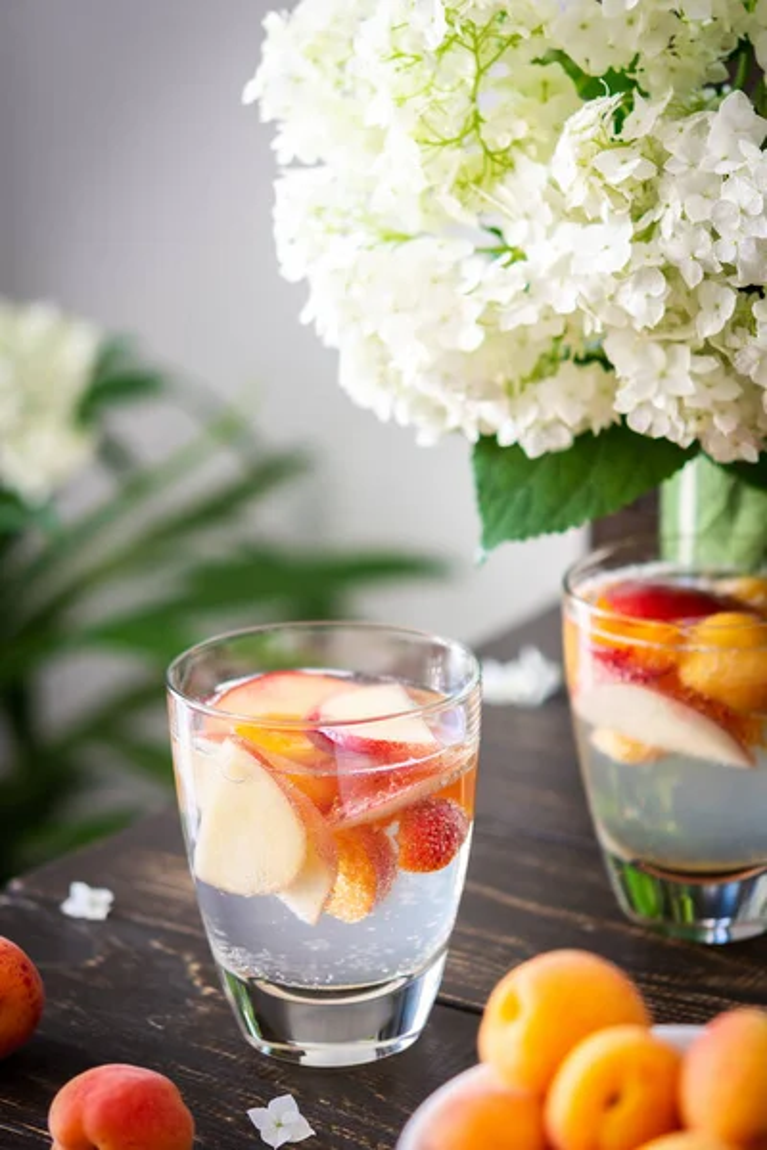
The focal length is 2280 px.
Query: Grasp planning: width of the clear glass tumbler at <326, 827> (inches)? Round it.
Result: 3 in
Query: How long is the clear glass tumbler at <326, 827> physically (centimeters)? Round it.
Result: 12 cm
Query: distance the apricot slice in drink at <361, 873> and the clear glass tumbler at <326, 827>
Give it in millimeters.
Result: 15 mm
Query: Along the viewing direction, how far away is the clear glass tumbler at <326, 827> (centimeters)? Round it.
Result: 58 cm
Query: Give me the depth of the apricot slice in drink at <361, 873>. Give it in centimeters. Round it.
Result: 58 cm
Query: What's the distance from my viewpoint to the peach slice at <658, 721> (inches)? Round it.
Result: 26 in
